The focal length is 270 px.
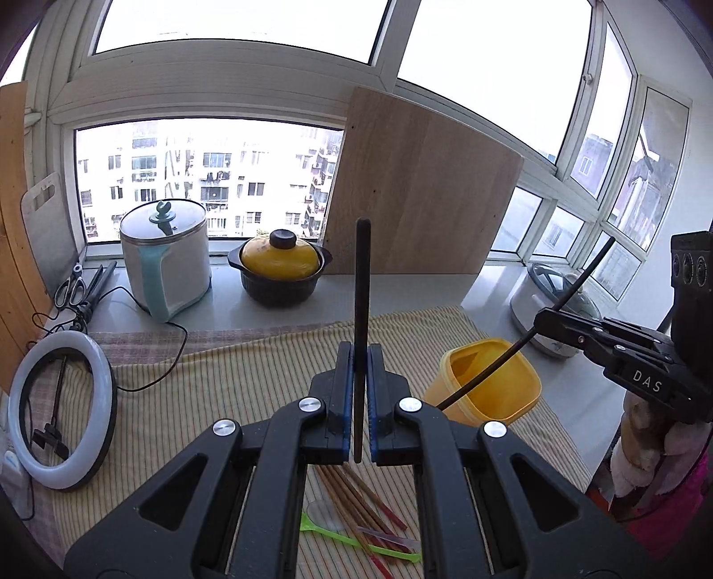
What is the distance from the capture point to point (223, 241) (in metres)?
0.583

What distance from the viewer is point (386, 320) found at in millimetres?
535

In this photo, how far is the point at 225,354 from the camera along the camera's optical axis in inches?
14.65

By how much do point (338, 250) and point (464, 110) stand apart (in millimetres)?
509

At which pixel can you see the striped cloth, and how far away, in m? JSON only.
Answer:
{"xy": [223, 378], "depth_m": 0.339}

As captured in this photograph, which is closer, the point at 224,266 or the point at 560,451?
the point at 560,451

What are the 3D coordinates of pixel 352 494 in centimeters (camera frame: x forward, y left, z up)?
(25.3, 0.6, -25.1)

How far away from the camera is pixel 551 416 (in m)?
0.405

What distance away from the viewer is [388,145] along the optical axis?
502 mm

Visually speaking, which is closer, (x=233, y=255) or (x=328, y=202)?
(x=233, y=255)

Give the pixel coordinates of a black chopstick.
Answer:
(362, 276)

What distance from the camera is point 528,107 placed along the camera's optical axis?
26.26 inches

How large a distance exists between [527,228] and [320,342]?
1.074m

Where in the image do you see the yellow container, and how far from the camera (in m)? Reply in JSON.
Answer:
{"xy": [521, 401], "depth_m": 0.301}

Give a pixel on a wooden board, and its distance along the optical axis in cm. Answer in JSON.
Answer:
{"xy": [419, 201], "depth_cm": 60.6}

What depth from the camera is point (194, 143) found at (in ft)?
1.433

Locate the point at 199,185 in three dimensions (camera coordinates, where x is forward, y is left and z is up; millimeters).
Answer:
(495, 338, 208)

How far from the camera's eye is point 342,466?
284mm

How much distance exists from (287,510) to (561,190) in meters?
1.280

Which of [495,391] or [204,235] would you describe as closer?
[495,391]

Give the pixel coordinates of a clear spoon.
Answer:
[322, 521]

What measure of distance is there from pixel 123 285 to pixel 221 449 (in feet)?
1.819

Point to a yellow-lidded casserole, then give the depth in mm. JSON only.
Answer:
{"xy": [281, 267], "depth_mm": 454}
